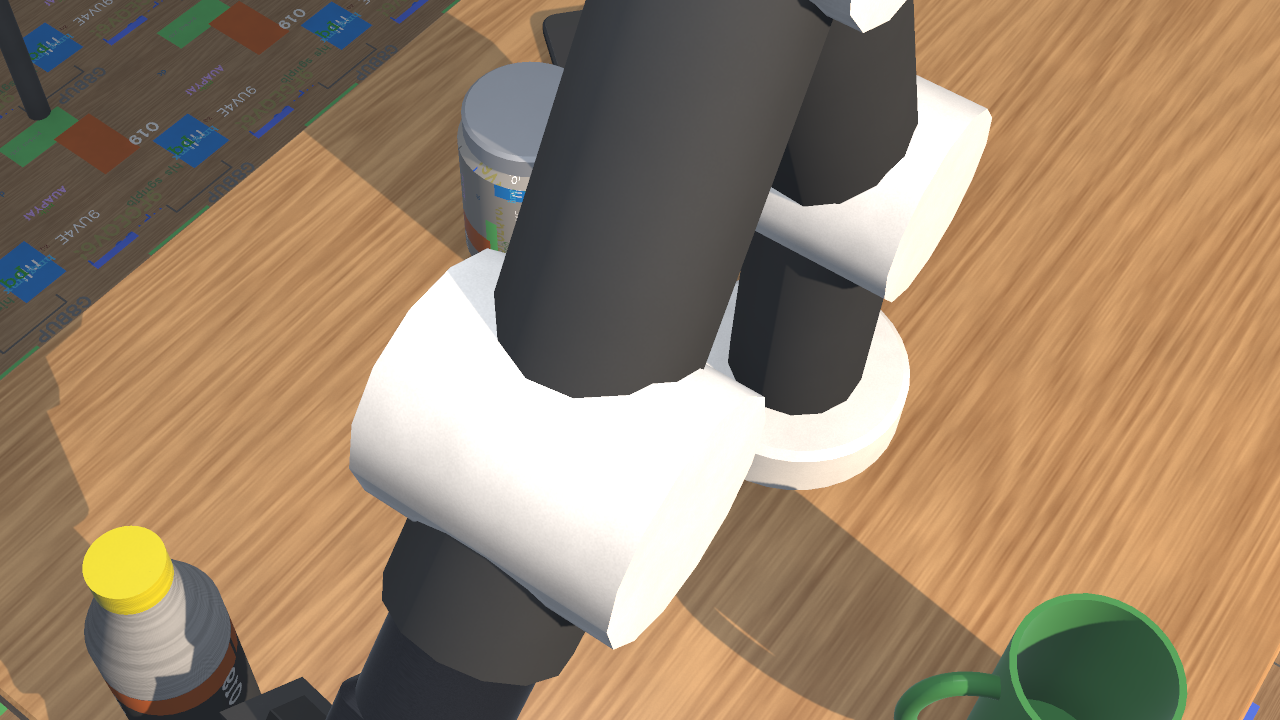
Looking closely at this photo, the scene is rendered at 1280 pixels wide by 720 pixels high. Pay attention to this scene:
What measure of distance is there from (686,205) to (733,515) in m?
0.36

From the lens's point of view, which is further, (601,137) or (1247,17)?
(1247,17)

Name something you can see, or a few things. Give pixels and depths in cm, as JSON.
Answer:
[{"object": "bottle", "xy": [161, 631], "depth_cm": 58.1}]

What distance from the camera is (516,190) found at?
77.8 cm

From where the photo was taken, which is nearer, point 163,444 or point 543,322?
point 543,322

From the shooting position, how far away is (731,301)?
2.641 feet

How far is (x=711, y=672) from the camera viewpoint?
2.375ft

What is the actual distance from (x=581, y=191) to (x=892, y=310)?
17.51 inches

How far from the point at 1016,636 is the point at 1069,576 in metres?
0.15

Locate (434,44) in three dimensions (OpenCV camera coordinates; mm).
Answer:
(-126, -194, 954)

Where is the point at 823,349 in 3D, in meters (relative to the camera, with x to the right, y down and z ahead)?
(0.085, -0.005, 0.721)

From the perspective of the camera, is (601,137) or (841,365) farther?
(841,365)

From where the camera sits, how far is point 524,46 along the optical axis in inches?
37.62

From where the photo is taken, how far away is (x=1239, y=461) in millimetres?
802

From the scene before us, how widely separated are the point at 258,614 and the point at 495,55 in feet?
1.27

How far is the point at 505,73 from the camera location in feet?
2.61

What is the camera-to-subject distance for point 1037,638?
65.9cm

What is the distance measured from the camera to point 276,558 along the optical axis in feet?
2.46
